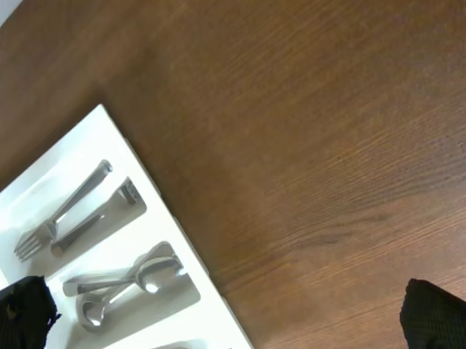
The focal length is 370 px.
Query: How far left or right should I steer the arm to line up with the spoon at x=160, y=269, in centimetres? Just the number. Positive means right.
Result: -7.3
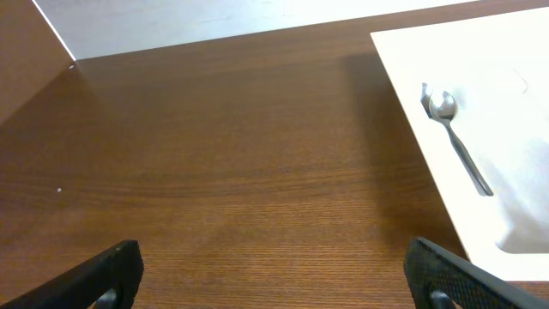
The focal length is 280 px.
Query: How far left or right should I steer the arm to line up with the spoon handle, in centimetres? Just the number. Count right as positive.
Result: 18.7
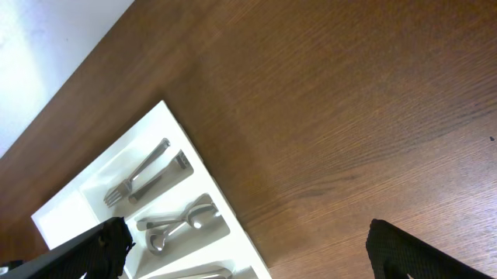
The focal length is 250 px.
Query: How far left or right should I steer the arm to line up with the metal cutlery handle at x=165, y=143, in centimetres? Just the number. Count right as positive.
Result: -14.0
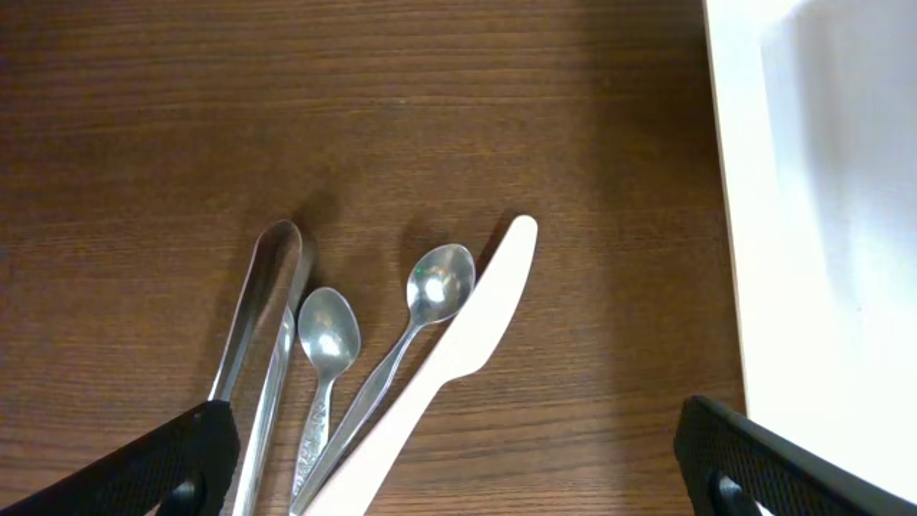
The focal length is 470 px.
Query: How far left or right should I steer the arm to line up with the spoon at x=330, y=330, in centimetres? Just the number. Count right as positive.
Result: -5.4
